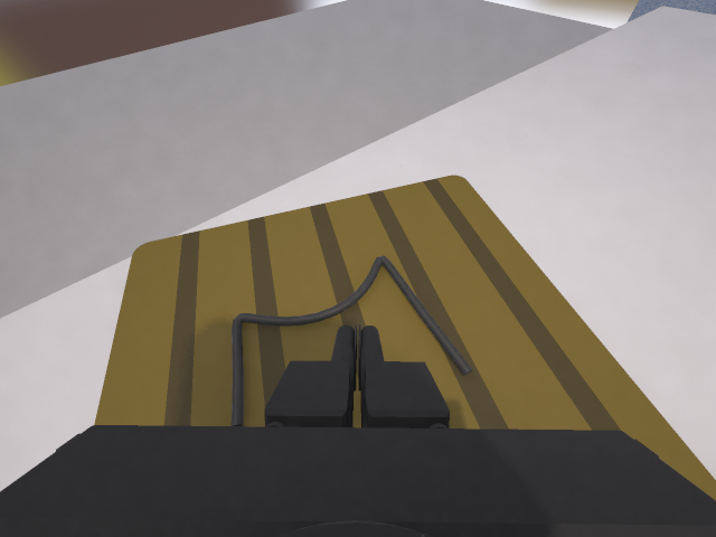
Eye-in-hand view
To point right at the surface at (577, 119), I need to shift 23.8cm to the right and 17.7cm up.
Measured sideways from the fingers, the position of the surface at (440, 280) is 5.6cm to the right.
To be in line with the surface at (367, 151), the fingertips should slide 0.9cm to the right.
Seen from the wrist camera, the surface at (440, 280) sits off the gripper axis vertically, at 2.3cm up.
